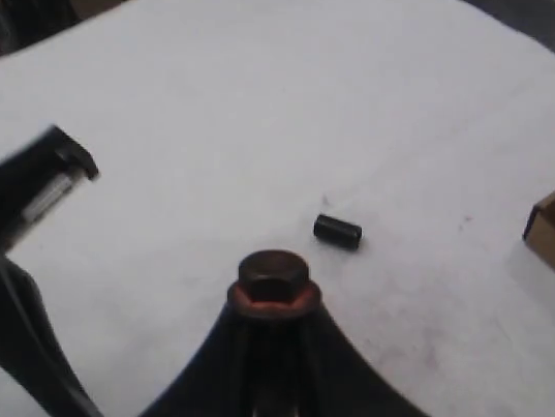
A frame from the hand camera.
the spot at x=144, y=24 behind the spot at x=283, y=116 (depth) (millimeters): 97
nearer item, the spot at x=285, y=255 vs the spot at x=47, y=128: spot at x=285, y=255
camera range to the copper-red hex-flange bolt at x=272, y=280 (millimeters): 106
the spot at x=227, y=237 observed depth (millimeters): 389
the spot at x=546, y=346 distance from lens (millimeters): 317
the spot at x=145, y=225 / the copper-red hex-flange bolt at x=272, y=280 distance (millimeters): 317
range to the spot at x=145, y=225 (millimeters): 405
